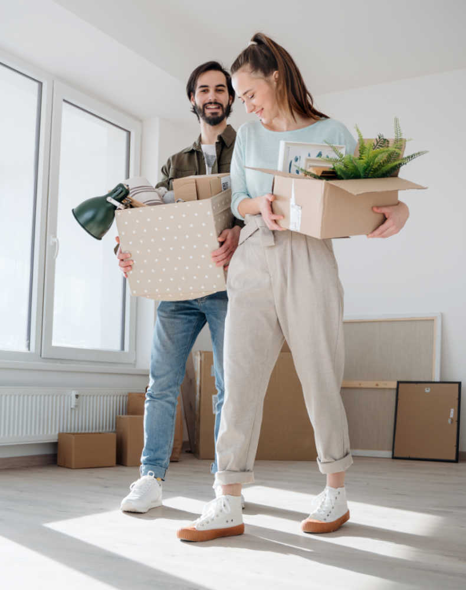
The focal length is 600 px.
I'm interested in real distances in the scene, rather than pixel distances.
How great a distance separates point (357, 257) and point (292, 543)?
3082 millimetres

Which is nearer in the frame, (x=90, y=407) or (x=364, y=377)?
(x=90, y=407)

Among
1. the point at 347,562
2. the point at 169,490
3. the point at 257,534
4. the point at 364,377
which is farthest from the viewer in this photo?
the point at 364,377

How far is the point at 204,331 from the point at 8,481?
6.89ft

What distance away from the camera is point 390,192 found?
138cm

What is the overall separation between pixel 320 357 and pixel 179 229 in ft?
1.72

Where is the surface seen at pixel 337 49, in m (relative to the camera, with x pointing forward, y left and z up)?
(3.86, -0.67, 1.59)

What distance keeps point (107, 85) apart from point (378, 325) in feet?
7.77

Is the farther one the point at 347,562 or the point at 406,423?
the point at 406,423

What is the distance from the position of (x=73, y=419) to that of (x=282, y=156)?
2.30m

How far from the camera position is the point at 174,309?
1.86 m

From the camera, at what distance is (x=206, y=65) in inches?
78.3

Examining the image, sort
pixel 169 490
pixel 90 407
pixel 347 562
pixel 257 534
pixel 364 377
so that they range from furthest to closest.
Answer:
pixel 364 377 > pixel 90 407 > pixel 169 490 > pixel 257 534 > pixel 347 562

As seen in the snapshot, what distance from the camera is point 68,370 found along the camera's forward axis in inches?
129

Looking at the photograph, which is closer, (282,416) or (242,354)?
(242,354)

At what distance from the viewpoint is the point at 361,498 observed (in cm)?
208

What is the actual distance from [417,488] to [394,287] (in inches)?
76.5

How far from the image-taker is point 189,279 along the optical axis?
1.68 m

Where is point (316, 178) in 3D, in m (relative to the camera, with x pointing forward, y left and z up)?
(1.33, -0.19, 0.26)

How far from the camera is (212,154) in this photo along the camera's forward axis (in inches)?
77.9

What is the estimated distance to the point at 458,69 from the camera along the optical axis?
13.3ft

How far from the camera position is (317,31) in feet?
11.9

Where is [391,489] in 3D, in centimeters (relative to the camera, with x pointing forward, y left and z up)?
(231, -62, -76)
